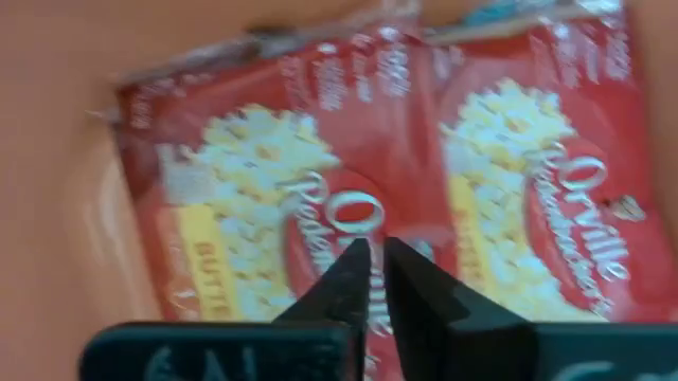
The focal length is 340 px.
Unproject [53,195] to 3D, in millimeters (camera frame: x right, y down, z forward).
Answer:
(-113, 1, 134)

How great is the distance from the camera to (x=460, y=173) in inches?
4.87

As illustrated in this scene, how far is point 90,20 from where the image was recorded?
133mm

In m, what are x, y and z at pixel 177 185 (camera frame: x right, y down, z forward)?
(-0.060, -0.002, 0.126)

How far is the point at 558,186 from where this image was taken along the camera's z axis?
0.124 metres

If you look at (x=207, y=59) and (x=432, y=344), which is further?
(x=207, y=59)

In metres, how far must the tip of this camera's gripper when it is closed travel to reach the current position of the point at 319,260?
0.026

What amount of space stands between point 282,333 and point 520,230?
0.378ft

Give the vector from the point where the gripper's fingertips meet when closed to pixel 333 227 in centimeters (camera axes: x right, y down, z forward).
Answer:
(-1.3, -0.6, 1.4)

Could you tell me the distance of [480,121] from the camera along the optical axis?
0.122m

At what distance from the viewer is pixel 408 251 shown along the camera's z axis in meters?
0.093

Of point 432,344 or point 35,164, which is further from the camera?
point 35,164

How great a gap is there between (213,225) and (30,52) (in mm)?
99

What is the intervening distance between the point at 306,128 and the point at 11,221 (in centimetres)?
12.3

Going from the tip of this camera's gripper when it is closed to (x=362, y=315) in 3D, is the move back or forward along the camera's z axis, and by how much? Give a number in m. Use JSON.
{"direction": "back", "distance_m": 0.046}

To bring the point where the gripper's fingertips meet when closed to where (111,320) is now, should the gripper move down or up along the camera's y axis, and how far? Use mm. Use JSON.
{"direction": "down", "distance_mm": 33}

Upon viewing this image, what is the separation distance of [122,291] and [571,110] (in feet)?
0.605

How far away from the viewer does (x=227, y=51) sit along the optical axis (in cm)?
11.9

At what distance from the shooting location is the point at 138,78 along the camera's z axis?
4.76 inches

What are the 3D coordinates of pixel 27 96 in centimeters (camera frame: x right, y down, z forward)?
(-12.1, -3.7, 13.2)

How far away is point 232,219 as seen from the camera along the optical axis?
0.127 m

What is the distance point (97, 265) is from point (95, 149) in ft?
0.152

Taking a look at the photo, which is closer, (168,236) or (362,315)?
(362,315)

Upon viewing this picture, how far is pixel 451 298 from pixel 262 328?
0.043m

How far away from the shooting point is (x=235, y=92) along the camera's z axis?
0.392 feet
